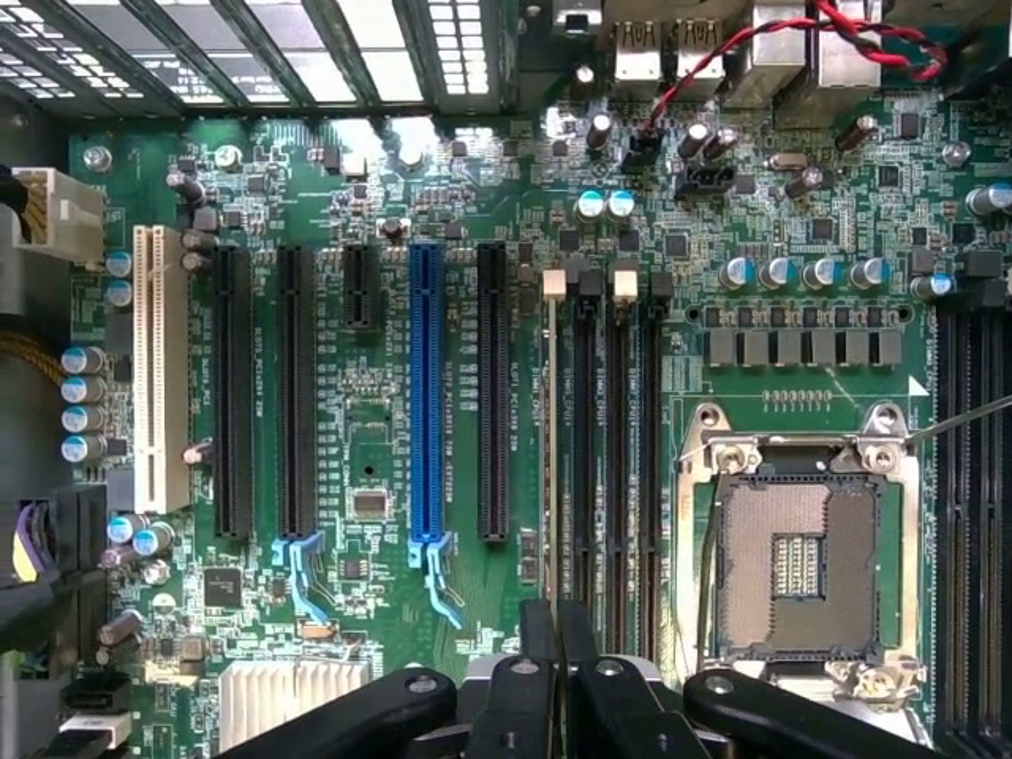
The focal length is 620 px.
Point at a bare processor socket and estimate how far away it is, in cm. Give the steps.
Pixel: (794, 563)
Endpoints: (796, 660), (798, 476)
Size in pixels = √((798 − 796)² + (660 − 476)²) = 184 px
Real size ≈ 5.8 cm
Depth = focal length × real size / size in pixels = 620 × 5.8 / 184 = 19.5 cm
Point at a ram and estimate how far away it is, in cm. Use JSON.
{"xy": [547, 457], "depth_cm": 19.4}
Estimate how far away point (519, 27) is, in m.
0.172
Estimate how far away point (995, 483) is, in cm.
19.3
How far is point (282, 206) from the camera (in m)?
0.197
